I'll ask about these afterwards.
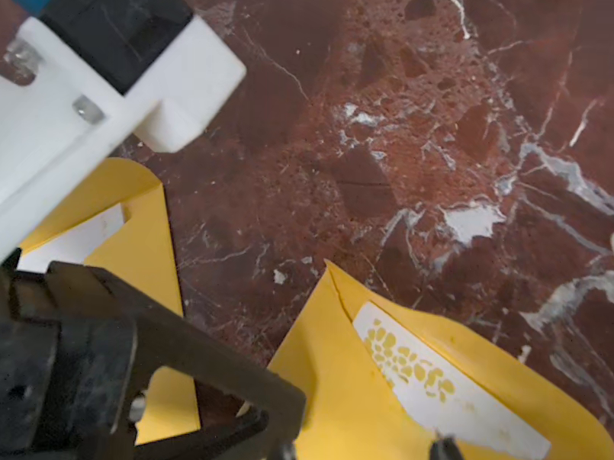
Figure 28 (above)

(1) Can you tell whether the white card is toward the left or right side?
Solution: right
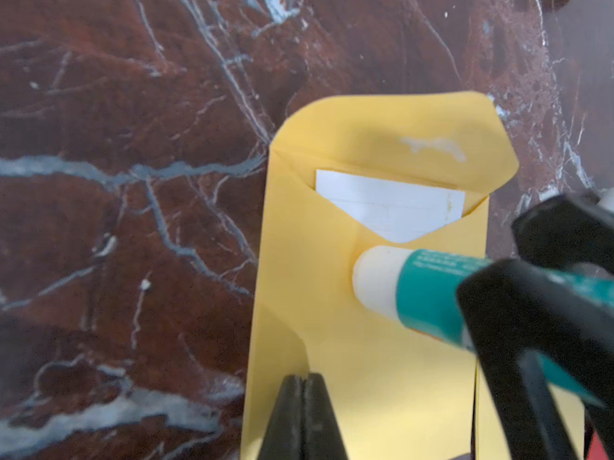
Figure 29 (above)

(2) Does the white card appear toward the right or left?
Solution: right
